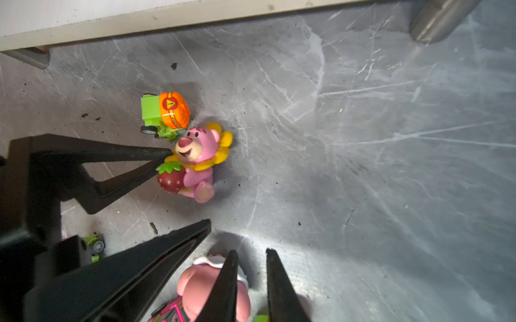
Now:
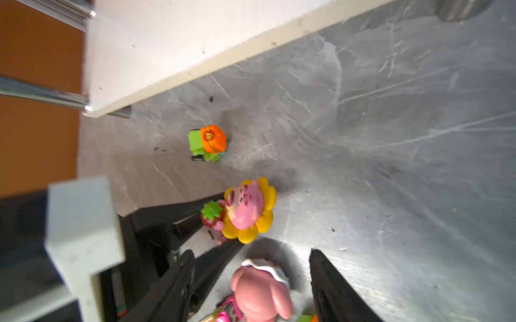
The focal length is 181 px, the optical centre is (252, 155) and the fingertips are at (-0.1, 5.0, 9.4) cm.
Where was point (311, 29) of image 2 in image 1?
[314, 2]
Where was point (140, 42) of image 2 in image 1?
out of view
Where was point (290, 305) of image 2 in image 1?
[248, 306]
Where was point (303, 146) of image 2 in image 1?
[277, 134]
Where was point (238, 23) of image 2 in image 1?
out of view
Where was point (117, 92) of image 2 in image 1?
[32, 21]
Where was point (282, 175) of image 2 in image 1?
[252, 163]
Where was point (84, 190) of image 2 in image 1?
out of view
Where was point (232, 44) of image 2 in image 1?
out of view
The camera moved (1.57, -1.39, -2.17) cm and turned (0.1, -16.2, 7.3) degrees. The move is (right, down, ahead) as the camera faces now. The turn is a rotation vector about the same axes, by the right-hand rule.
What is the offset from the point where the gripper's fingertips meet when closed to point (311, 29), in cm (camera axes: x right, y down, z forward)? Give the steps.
Match in image 1: (314, 2)
Lens distortion: small
Corrected for the turn = (314, 2) rotated by (-0.1, 16.2, -7.3) degrees = (354, -29)
Parallax in y = -29 - 29 = -58 px
Pixels from centre = -29 - 155 = -184 px
Depth = (focal length * move down - pixels from centre * move ahead) / parallax = (181 * (-1.39) - (-184) * (-2.17)) / (-58) = (-251.59 - 399.28) / (-58) = -650.87 / (-58) = 11.2 cm
Right of the camera ≈ 3.7 cm
Down from the camera ≈ -7.3 cm
From the fingertips = (right, down, depth) - fingertips = (3.7, -7.3, 11.2) - (-0.1, 5.0, 9.4) = (3.8, -12.3, 1.8) cm
Between the fingers? no
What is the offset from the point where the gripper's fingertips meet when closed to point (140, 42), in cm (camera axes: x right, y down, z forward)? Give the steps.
Match in image 1: out of view, so can't triangulate
Estimated depth ≈ 21.1 cm
Right of the camera ≈ -13.0 cm
Down from the camera ≈ -12.4 cm
From the fingertips = (right, down, depth) - fingertips = (-13.0, -12.4, 21.1) - (-0.1, 5.0, 9.4) = (-12.9, -17.4, 11.7) cm
Between the fingers? no
